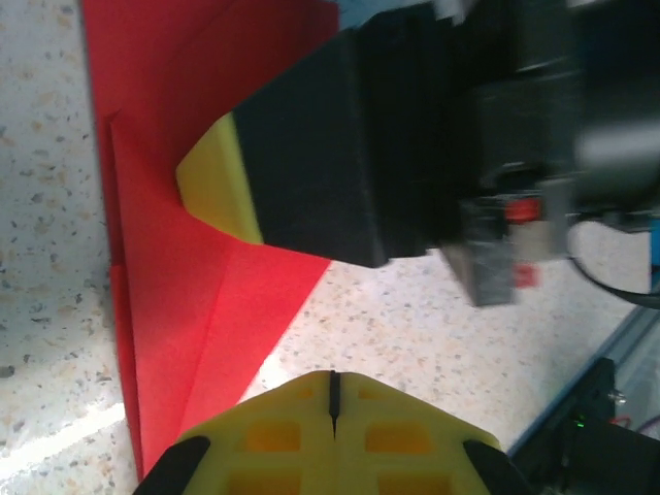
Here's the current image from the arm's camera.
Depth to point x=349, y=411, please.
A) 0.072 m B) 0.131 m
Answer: A) 0.072 m
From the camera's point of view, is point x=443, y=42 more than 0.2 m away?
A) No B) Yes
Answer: A) No
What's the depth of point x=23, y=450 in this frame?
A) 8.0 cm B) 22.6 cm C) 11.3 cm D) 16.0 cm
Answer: C) 11.3 cm
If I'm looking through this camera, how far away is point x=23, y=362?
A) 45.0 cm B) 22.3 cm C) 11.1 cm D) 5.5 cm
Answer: C) 11.1 cm
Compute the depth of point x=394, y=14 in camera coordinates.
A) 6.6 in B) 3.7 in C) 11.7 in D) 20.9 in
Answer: B) 3.7 in
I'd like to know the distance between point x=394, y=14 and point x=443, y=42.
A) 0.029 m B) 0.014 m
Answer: B) 0.014 m
